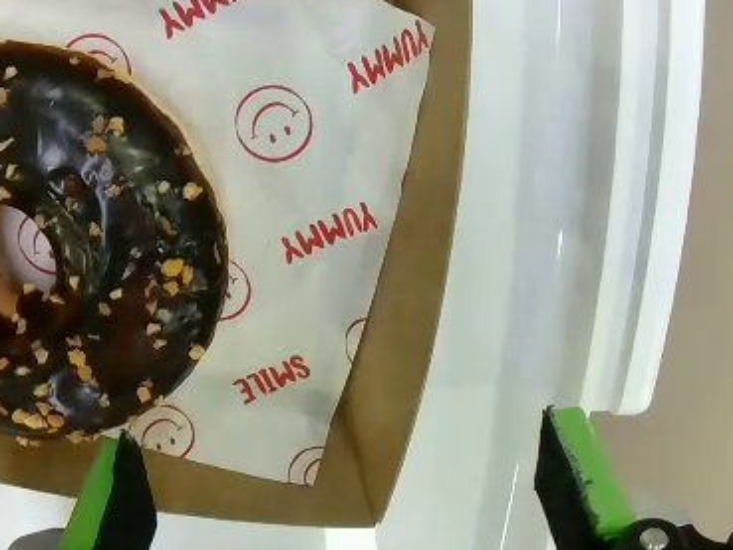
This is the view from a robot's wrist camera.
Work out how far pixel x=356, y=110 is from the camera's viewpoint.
5.9 inches
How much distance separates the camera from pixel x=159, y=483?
6.6 inches
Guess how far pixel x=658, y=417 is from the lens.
8.2 inches
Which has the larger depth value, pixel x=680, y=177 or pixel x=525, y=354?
Pixel x=525, y=354
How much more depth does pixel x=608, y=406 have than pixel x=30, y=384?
1.2 inches
